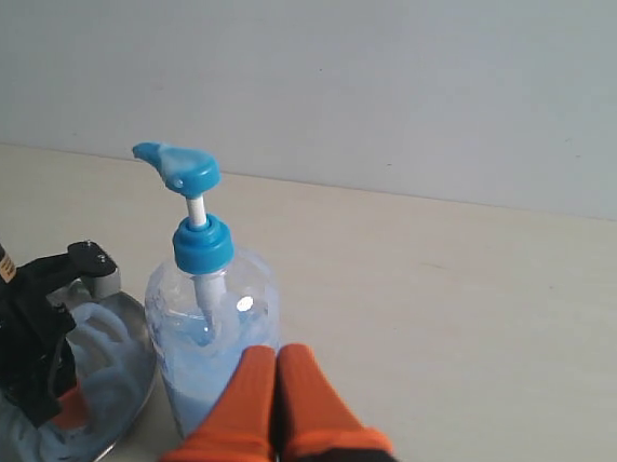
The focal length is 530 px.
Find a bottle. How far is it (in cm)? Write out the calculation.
Pixel: (209, 336)
Edges: (146, 295), (262, 261)
Size in the image = √((262 − 146)² + (295 − 261)²) = 121 px
Physical size ≈ 7.8 cm
Distance = focal length × physical size / size in the image = 530 × 7.8 / 121 = 34.2 cm
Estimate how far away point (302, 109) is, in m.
0.685
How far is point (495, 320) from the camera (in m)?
0.524
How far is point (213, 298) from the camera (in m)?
0.318
